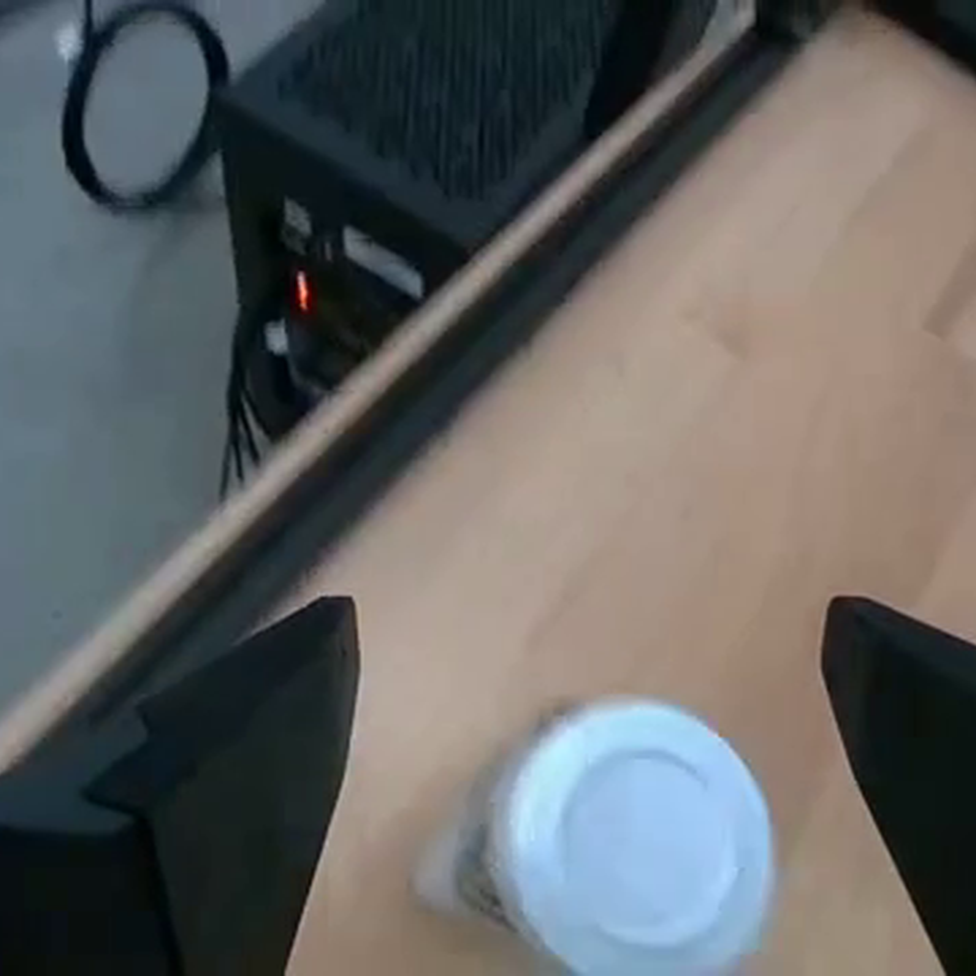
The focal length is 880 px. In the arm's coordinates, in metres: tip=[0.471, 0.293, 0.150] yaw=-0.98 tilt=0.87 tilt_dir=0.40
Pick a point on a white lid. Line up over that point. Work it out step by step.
White lid: pixel (638, 828)
Going straight down, the gripper lands at: (435, 822)
Offset right in the picture ≈ 0.019 m
Offset up in the picture ≈ -0.015 m
Picture right, in the arm's axes = (cos(yaw), sin(yaw)) = (cos(-0.98), sin(-0.98)) = (0.557, -0.830)
Picture up, in the arm's axes = (-sin(yaw), cos(yaw)) = (0.830, 0.557)
Move = offset right × picture right + offset up × picture up = 0.019 × (0.557, -0.830) + (-0.015) × (0.830, 0.557) = (-0.002, -0.024) m
New position = tip + move = (0.471, 0.293) + (-0.002, -0.024) = (0.469, 0.269) m
Length of the move = √((-0.002)² + (-0.024)²) = 0.024 m
Lined up to begin with (within 0.02 m)? 0.024 ≥ 0.02, so no
